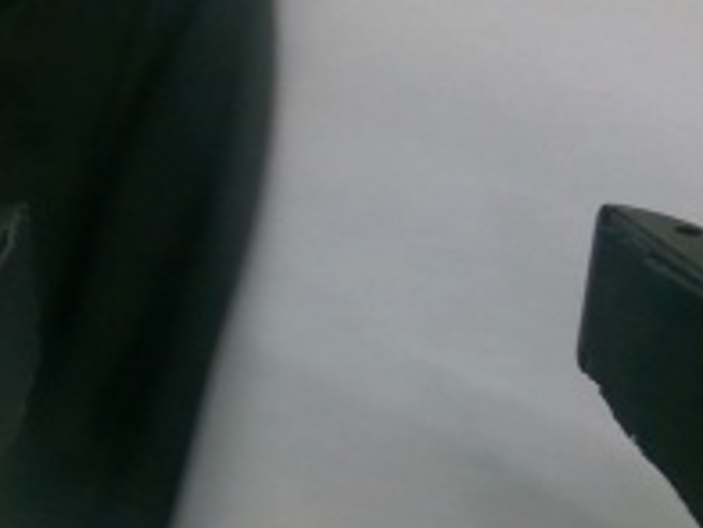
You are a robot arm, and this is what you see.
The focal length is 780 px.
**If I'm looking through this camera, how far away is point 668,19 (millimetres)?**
180 mm.

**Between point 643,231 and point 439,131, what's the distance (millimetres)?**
73 mm.

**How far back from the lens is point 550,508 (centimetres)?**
13 cm.

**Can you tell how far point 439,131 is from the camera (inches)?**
6 in.

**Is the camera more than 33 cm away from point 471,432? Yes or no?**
No.

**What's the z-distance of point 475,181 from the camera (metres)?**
0.16 m.

